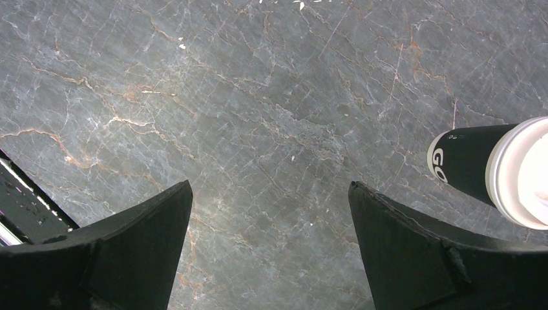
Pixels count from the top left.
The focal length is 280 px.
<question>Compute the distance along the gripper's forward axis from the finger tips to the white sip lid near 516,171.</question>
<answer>3.8 cm or so.</answer>
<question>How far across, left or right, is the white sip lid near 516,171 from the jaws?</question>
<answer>18.1 cm to the right, roughly.</answer>
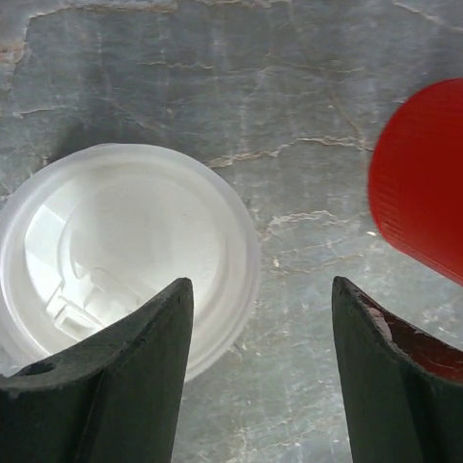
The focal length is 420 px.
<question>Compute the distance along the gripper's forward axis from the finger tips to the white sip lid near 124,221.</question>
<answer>3.7 cm or so.</answer>
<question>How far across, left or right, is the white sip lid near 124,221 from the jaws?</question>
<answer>5.8 cm to the left, roughly.</answer>
